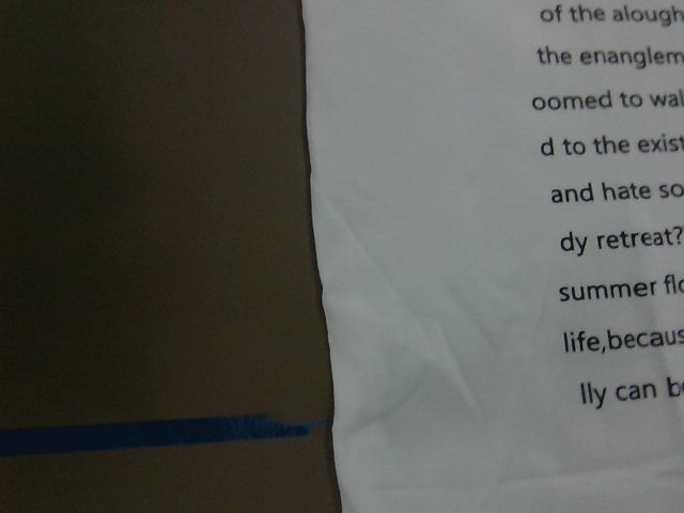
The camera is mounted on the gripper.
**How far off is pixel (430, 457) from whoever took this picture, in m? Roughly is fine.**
0.20

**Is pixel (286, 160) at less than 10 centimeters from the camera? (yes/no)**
No.

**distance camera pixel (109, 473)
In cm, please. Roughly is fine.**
19

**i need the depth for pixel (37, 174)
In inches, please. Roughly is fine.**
8

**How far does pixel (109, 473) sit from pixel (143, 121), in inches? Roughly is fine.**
6

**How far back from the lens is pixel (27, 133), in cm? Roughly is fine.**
20

